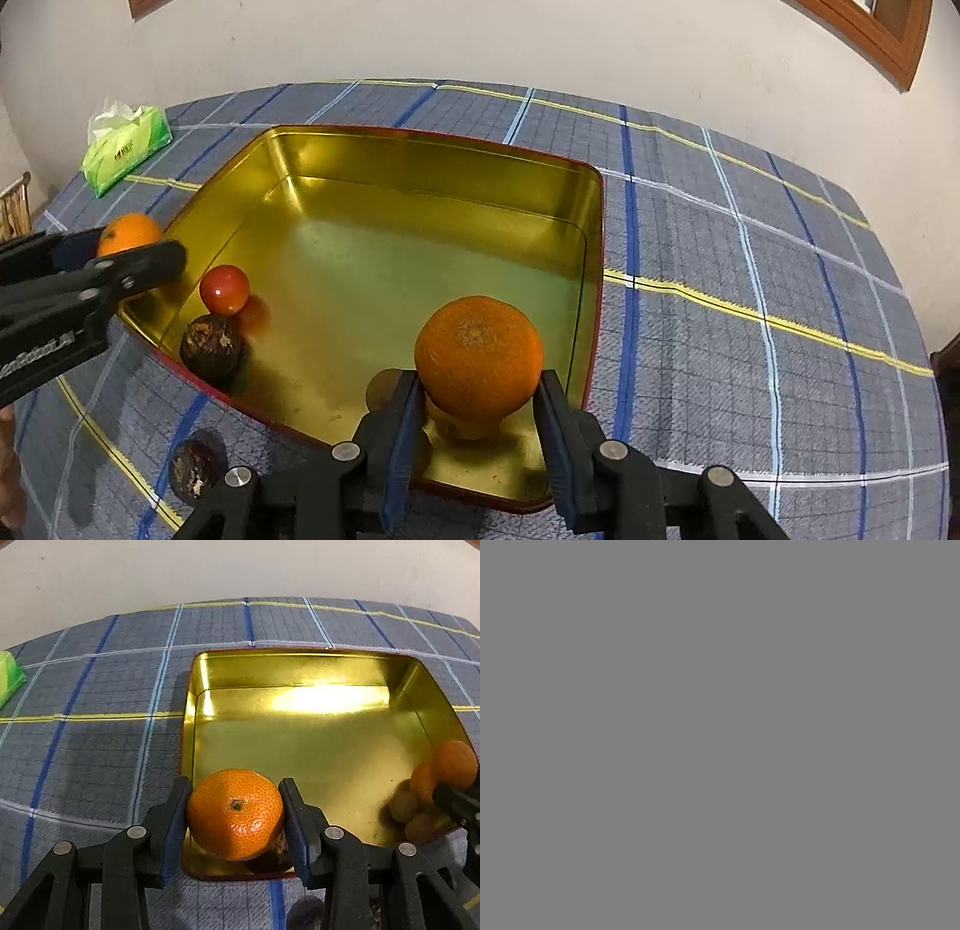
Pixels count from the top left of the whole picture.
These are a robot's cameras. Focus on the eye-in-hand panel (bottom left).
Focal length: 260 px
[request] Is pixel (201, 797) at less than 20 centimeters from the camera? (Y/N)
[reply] Y
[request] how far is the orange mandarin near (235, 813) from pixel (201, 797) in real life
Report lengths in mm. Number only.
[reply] 15
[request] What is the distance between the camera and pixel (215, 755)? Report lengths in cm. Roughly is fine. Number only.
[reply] 21
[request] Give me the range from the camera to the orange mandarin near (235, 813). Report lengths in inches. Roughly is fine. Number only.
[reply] 4
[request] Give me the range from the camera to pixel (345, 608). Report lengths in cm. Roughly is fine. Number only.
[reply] 36
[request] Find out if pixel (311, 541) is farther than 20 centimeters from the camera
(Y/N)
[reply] Y
